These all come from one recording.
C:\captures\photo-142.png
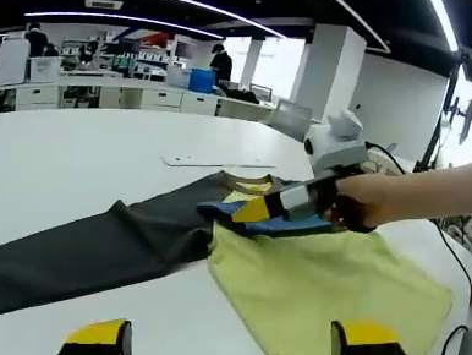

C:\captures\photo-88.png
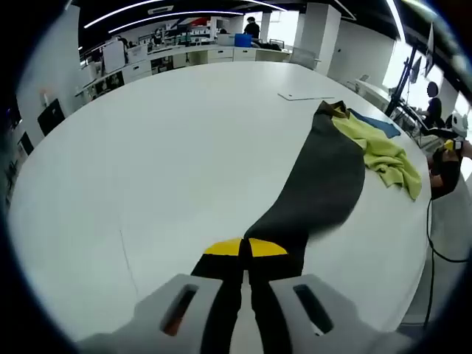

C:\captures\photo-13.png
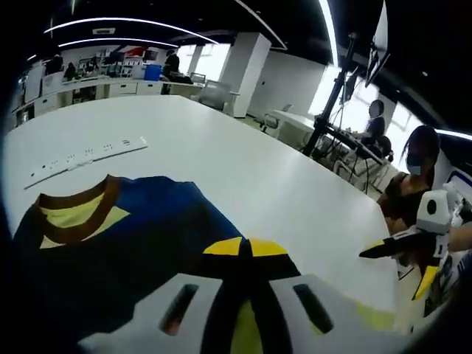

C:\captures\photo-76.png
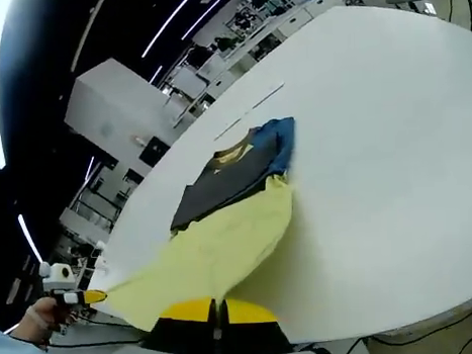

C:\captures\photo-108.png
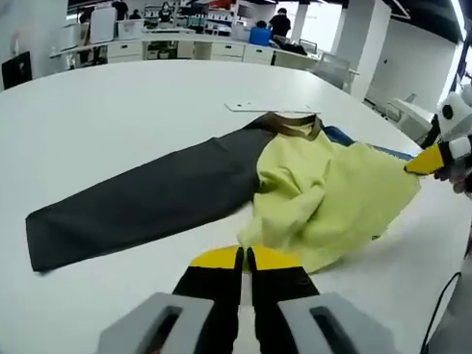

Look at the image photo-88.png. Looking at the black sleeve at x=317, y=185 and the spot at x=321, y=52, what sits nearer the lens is the black sleeve at x=317, y=185.
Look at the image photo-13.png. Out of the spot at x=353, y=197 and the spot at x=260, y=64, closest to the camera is the spot at x=353, y=197.
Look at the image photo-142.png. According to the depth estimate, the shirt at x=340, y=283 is 0.28 m from the camera.
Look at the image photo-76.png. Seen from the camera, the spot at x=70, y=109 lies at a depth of 2.57 m.
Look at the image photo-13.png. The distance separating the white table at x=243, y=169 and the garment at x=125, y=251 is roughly 0.24 m.
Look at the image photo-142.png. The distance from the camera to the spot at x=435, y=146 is 0.86 m.
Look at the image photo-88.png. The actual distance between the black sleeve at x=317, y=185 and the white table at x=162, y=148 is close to 0.25 m.
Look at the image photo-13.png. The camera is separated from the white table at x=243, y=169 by 0.29 m.
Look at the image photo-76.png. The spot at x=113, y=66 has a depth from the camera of 2.83 m.
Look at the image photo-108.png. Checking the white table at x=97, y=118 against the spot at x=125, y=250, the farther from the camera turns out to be the white table at x=97, y=118.
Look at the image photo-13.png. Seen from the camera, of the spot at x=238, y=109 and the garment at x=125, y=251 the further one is the spot at x=238, y=109.
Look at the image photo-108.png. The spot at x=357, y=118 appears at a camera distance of 0.61 m.
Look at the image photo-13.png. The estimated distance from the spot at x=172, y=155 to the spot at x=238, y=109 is 4.24 m.
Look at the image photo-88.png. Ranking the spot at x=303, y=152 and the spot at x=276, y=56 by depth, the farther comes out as the spot at x=276, y=56.
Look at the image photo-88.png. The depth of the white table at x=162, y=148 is 0.24 m.
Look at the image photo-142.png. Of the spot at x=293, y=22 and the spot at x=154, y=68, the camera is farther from the spot at x=154, y=68.
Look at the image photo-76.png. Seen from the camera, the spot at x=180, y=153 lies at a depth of 1.07 m.
